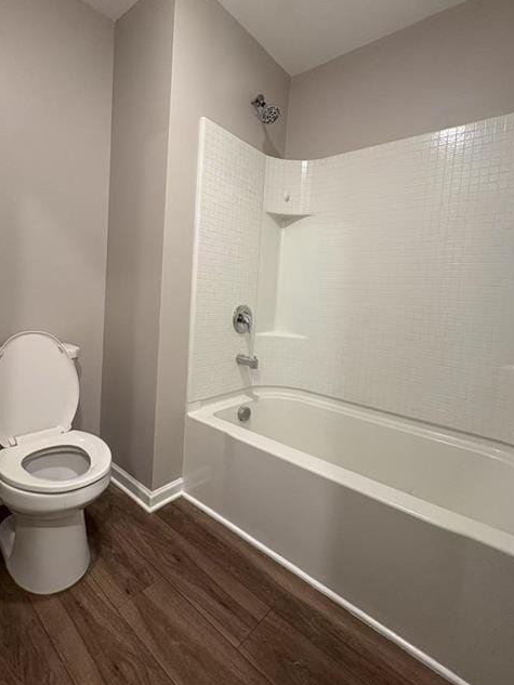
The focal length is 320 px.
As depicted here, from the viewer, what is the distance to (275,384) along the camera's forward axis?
6.91 ft

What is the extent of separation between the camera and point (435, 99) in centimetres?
154

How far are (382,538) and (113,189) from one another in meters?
1.93

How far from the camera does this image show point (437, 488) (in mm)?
1591

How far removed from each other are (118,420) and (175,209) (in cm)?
113

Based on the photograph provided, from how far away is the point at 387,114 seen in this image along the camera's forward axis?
1679mm

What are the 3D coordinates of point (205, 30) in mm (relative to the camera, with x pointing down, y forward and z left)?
(-1495, 1386, 249)

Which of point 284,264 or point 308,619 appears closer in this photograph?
point 308,619

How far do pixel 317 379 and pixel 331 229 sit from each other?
0.91 meters

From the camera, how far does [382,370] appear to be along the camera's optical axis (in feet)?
5.80

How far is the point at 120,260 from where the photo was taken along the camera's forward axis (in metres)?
1.61

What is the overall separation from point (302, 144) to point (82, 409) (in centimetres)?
209

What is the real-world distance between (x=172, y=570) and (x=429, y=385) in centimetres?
137

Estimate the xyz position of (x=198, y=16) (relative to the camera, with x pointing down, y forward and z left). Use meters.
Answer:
(-1.52, 1.34, 0.27)

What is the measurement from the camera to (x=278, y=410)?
6.67 feet

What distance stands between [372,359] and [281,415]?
2.10ft

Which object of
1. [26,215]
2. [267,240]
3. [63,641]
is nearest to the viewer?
[63,641]

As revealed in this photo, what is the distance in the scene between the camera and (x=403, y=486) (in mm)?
1691

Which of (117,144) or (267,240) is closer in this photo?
(117,144)

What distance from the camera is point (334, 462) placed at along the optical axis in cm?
187

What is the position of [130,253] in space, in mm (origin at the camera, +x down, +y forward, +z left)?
(-457, 1551, 644)

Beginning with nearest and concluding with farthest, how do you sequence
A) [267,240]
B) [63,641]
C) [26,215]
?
[63,641] → [26,215] → [267,240]

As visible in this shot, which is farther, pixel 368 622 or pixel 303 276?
pixel 303 276
